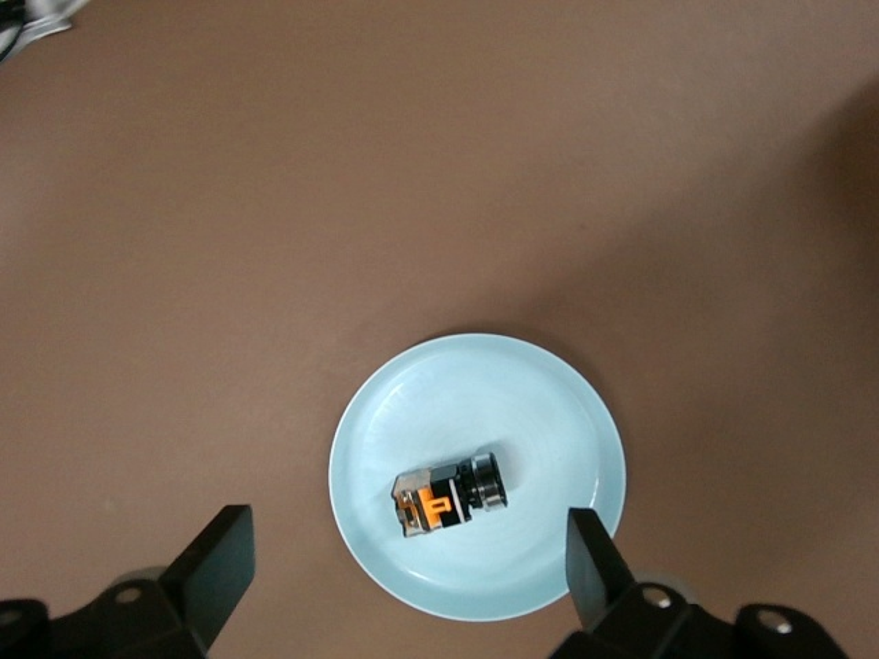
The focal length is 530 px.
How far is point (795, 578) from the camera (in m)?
0.348
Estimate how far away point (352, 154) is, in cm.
33.8
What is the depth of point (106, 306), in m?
0.350
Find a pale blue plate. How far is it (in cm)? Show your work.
Pixel: (459, 397)
Edges: (386, 589), (564, 361)
Apparent size = √((564 − 386)² + (589 − 361)²) = 289 px
Physical size ≈ 18.6 cm
Distance from the camera = focal length × physical size / apparent size = 530 × 18.6 / 289 = 34.1 cm
